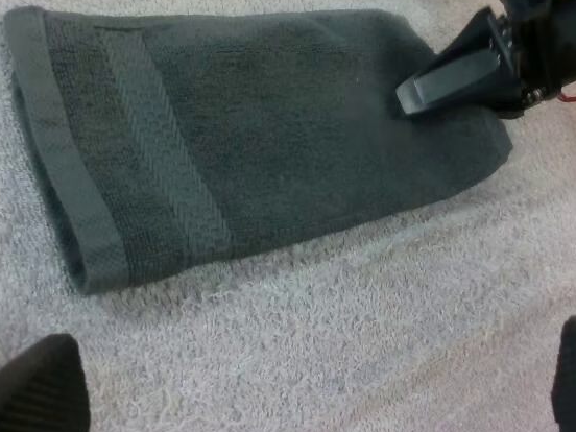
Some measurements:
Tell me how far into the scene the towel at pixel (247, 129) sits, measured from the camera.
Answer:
The camera is separated from the towel at pixel (247, 129) by 36.3 cm.
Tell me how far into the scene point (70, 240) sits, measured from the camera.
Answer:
The camera is separated from point (70, 240) by 28.6 cm.
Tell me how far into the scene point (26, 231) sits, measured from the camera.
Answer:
The camera is separated from point (26, 231) by 28.3 cm.
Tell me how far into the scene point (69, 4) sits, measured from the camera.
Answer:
The camera is separated from point (69, 4) by 34.1 cm.
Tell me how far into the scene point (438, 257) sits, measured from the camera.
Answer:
The camera is separated from point (438, 257) by 39.2 cm.
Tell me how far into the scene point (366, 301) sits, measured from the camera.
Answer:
The camera is separated from point (366, 301) by 35.4 cm.
